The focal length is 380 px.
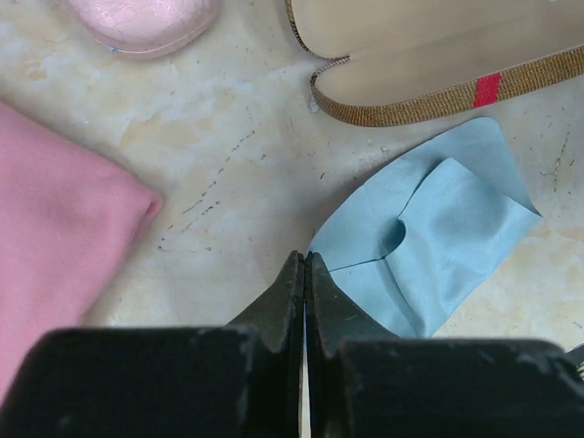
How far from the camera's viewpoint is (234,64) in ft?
0.570

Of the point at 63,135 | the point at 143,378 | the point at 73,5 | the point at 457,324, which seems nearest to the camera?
the point at 143,378

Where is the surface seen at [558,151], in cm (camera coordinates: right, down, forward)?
(13.8, -3.5, 19.2)

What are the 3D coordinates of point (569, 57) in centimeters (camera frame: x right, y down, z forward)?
(10.2, -5.9, 13.4)

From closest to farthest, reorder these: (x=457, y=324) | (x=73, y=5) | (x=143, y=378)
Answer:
(x=143, y=378) → (x=73, y=5) → (x=457, y=324)

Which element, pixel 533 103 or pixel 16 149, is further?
pixel 533 103

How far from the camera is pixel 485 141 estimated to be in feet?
0.609

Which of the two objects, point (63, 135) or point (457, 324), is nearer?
point (63, 135)

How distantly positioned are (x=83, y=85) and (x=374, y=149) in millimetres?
133

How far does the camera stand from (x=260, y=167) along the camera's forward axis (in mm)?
176

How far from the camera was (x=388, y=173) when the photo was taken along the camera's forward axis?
0.573 feet

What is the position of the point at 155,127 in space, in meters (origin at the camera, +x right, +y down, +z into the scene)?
(-0.061, -0.041, 0.170)

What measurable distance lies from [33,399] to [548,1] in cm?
25.5

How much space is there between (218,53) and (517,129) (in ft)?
0.500

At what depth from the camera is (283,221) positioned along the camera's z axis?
0.581ft

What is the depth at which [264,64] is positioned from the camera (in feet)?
0.575

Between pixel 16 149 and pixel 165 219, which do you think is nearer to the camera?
pixel 16 149

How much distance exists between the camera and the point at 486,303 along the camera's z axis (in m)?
0.189

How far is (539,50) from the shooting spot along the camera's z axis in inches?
7.48

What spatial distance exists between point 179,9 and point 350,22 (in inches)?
3.15

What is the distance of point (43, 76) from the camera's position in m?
0.165

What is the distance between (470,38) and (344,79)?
6.9 cm

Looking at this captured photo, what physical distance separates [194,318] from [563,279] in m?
0.187
